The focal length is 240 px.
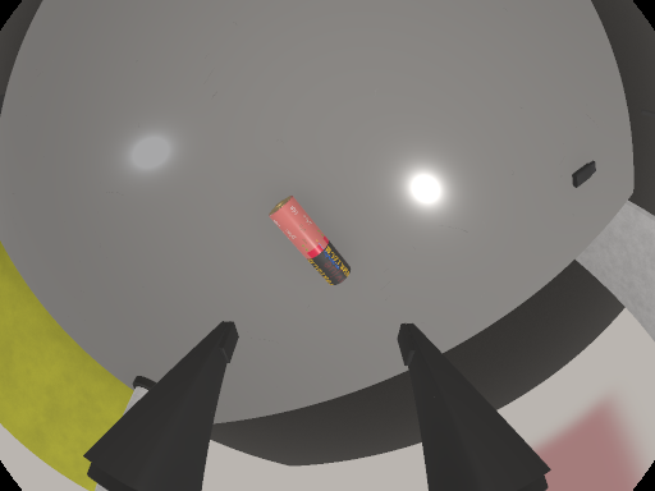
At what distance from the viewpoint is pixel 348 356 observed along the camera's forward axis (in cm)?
25.3

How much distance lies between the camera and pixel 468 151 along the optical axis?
0.148 metres

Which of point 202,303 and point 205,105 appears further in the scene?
point 202,303

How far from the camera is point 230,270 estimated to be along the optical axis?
19.7 centimetres

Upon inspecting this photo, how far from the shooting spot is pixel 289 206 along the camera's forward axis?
0.497 feet

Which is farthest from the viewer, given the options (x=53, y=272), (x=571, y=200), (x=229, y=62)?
(x=53, y=272)

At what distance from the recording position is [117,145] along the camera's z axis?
0.456ft

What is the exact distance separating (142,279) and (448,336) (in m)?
0.344

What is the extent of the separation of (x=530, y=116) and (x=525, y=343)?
2.590 m

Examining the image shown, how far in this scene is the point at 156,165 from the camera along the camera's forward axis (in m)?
0.151

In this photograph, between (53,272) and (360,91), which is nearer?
(360,91)

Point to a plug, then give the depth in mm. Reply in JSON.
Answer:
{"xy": [583, 174], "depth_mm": 139}

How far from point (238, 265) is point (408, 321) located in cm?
17.0

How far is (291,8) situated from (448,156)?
0.149 m

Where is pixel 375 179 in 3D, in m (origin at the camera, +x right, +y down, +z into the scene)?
(0.033, -0.045, 0.161)

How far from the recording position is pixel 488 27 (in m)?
0.098

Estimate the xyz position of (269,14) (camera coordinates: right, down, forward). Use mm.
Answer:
(-38, -149, 104)

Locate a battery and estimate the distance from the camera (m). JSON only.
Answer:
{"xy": [310, 241], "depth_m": 0.161}

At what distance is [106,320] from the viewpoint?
0.246 m
